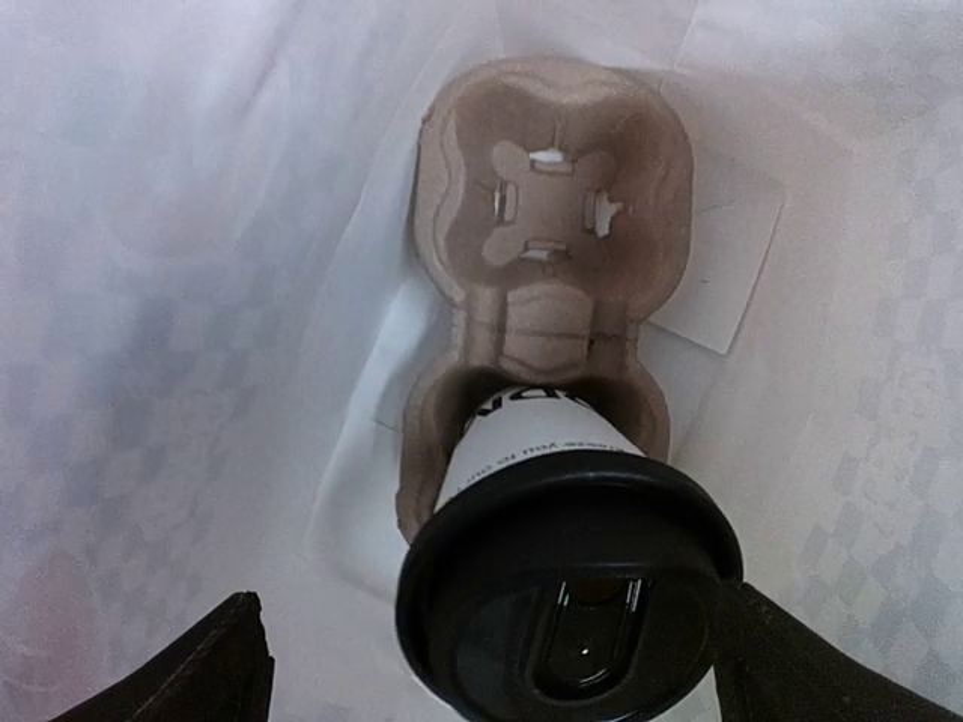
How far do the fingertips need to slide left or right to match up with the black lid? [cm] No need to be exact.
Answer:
2 to the right
